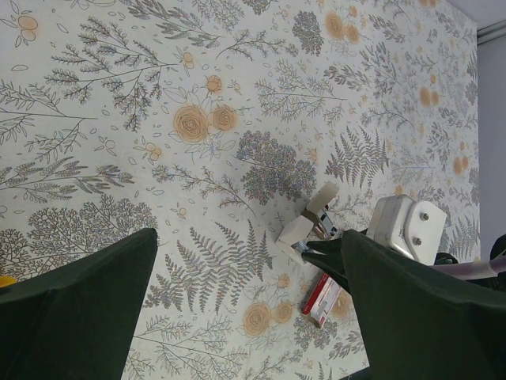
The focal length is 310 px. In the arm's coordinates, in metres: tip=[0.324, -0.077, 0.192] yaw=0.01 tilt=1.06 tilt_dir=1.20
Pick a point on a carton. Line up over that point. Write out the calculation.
Carton: pixel (320, 299)
Spot straight below the gripper: (146, 222)
Offset right in the picture ≈ 0.220 m
Offset up in the picture ≈ -0.102 m
Picture right, in the arm's axes = (cos(yaw), sin(yaw)) = (cos(0.01), sin(0.01)) = (1.000, 0.010)
Picture up, in the arm's axes = (-sin(yaw), cos(yaw)) = (-0.010, 1.000)
Move = offset right × picture right + offset up × picture up = 0.220 × (1.000, 0.010) + (-0.102) × (-0.010, 1.000) = (0.221, -0.100) m
Goal = tip + move = (0.324, -0.077) + (0.221, -0.100) = (0.545, -0.177) m
Distance to move = √(0.221² + (-0.100)²) = 0.243 m
Already lined up (within 0.02 m)? 0.243 ≥ 0.02, so no
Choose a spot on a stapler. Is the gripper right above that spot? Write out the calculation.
Stapler: pixel (307, 222)
Spot straight below the gripper: (146, 222)
Offset right in the picture ≈ 0.146 m
Offset up in the picture ≈ 0.000 m
Picture right, in the arm's axes = (cos(yaw), sin(yaw)) = (cos(0.01), sin(0.01)) = (1.000, 0.010)
Picture up, in the arm's axes = (-sin(yaw), cos(yaw)) = (-0.010, 1.000)
Move = offset right × picture right + offset up × picture up = 0.146 × (1.000, 0.010) + 0.000 × (-0.010, 1.000) = (0.146, 0.001) m
Goal = tip + move = (0.324, -0.077) + (0.146, 0.001) = (0.470, -0.076) m
Distance to move = √(0.146² + 0.001²) = 0.146 m
Lined up (within 0.02 m)? 0.146 ≥ 0.02, so no
